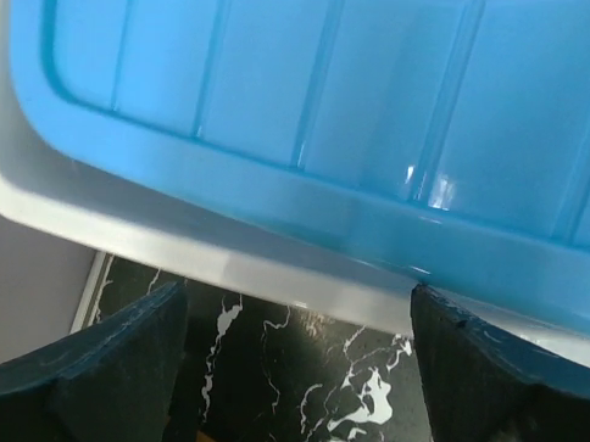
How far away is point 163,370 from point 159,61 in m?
0.11

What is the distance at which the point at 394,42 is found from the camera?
0.17 meters

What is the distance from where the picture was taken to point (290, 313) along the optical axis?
354 millimetres

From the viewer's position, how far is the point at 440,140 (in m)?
0.17

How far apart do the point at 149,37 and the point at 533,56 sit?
0.14 m

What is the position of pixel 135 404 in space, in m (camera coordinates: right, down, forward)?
(-0.035, 0.041, 0.104)

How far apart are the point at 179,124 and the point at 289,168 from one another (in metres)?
0.05

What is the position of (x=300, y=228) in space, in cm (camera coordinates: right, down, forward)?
(0.2, 0.3, 16.2)

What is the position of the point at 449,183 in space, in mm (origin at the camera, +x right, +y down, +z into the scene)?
(55, -13, 169)

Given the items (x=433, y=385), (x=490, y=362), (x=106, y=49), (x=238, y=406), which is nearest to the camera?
(x=490, y=362)

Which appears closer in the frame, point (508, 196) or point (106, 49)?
point (508, 196)

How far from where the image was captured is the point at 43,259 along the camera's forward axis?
1.269ft

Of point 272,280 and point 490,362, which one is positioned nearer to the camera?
point 490,362

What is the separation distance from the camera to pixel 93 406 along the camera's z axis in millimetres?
83

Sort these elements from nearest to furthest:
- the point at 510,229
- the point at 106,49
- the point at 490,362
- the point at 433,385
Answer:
the point at 490,362, the point at 433,385, the point at 510,229, the point at 106,49

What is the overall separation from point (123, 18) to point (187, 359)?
269 millimetres

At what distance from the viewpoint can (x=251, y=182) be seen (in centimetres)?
16.6

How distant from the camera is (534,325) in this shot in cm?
16.0

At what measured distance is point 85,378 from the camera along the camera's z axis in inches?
3.16

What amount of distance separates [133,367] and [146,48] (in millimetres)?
124

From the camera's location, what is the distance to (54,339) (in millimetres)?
428

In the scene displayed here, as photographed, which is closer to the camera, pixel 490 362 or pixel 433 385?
pixel 490 362

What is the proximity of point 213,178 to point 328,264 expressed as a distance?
51mm
